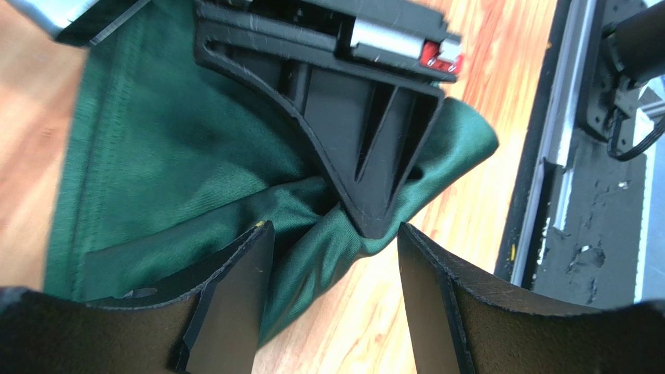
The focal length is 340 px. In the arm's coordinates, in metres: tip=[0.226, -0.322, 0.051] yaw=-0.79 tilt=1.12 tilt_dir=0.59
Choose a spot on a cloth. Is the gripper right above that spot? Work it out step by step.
Cloth: at (190, 167)
Going straight down, the gripper lands at: (321, 236)
Gap right in the image ~ -0.063 m
Gap up in the image ~ 0.033 m
Image right, in the arm's axes = (cos(yaw), sin(yaw)) = (cos(-0.79), sin(-0.79)) = (0.704, -0.710)
Image up, in the arm's axes = (-sin(yaw), cos(yaw)) = (0.710, 0.704)
Move = gap right * image right + gap up * image up = -0.063 * (0.704, -0.710) + 0.033 * (0.710, 0.704) = (-0.021, 0.068) m
Goal = tip + move = (0.226, -0.322) + (-0.021, 0.068) = (0.205, -0.254) m
Distance to move = sqrt((-0.021)**2 + 0.068**2) = 0.071 m
Lined up (within 0.02 m)? 0.071 >= 0.02, so no
